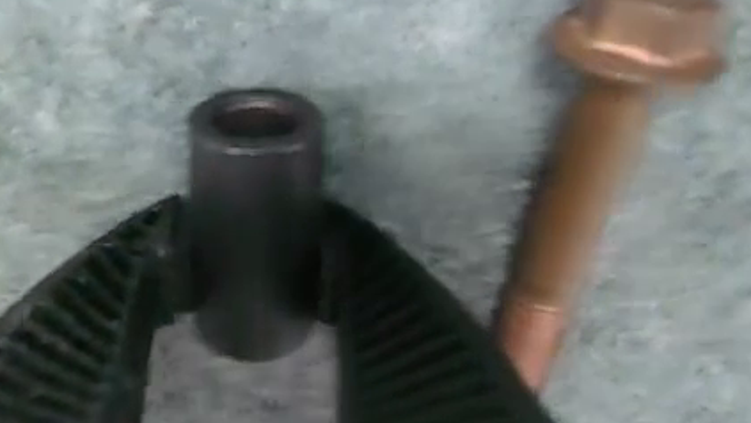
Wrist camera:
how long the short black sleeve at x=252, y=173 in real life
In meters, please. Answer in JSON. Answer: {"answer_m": 0.037}
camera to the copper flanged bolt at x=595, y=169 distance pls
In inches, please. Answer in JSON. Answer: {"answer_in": 4.3}
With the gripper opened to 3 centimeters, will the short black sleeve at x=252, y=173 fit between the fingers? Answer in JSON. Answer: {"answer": true}
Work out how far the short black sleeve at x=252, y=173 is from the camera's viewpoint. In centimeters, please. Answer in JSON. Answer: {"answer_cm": 9.9}
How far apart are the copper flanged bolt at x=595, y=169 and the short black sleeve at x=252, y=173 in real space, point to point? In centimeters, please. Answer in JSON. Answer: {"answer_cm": 4.7}
